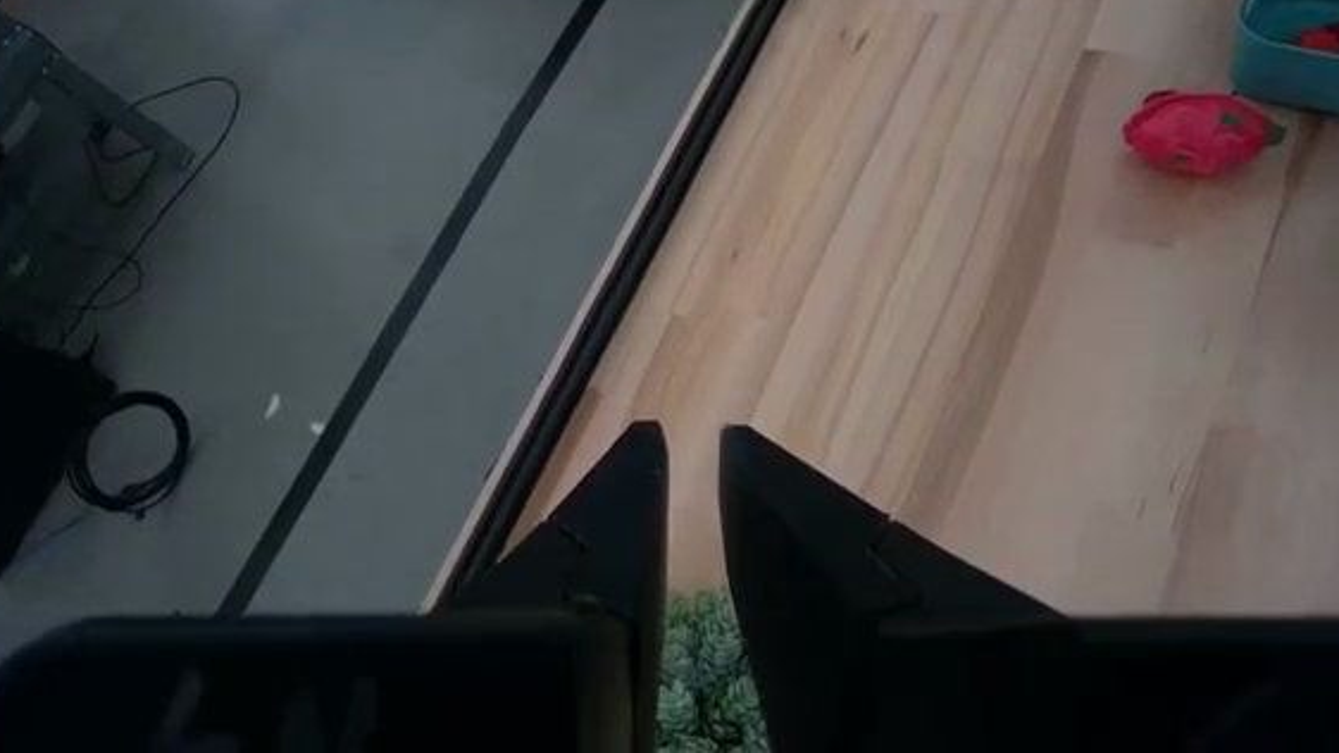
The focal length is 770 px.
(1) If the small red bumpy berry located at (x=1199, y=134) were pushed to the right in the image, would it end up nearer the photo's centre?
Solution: no
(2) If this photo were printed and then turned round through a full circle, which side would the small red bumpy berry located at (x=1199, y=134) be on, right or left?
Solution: right
